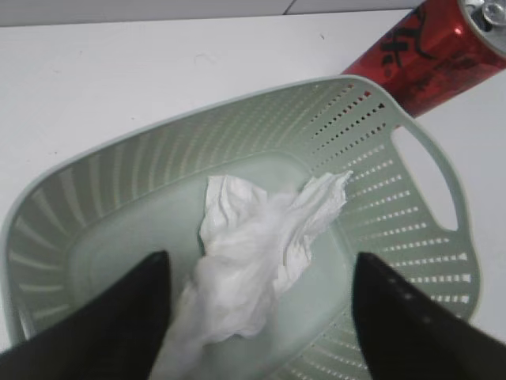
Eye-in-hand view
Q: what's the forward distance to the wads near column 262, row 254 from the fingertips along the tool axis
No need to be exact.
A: 11 cm
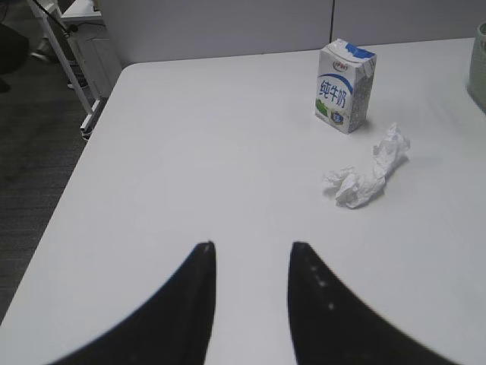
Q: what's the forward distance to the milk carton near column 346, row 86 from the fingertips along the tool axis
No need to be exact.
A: 37 cm
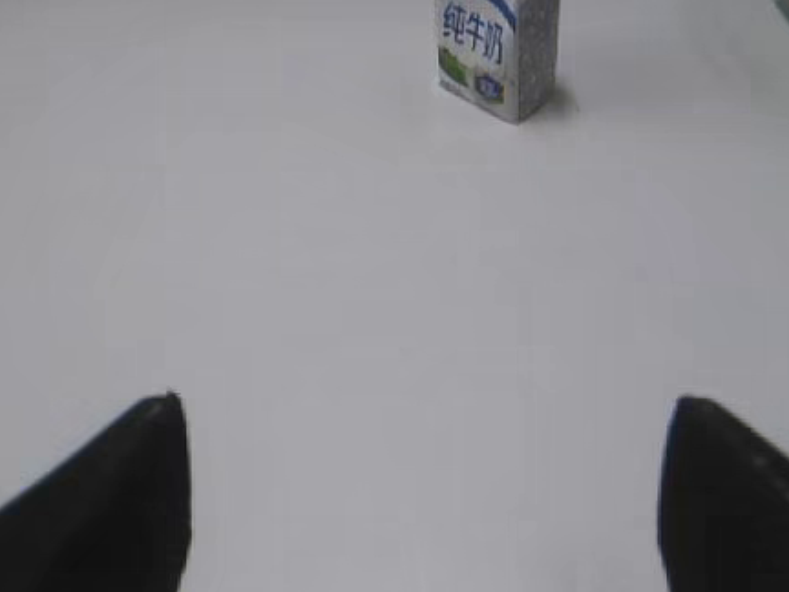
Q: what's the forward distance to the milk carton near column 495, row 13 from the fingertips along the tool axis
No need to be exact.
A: 39 cm
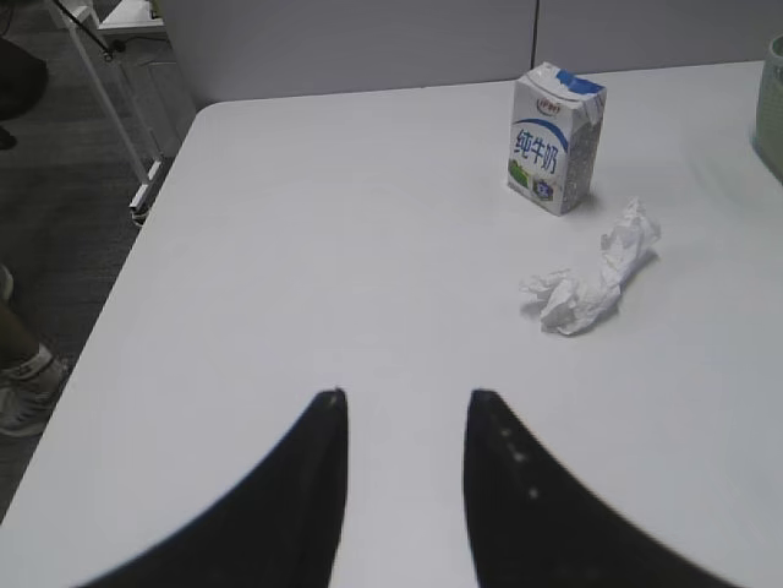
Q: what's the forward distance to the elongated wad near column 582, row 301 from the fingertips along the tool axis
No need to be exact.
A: 29 cm
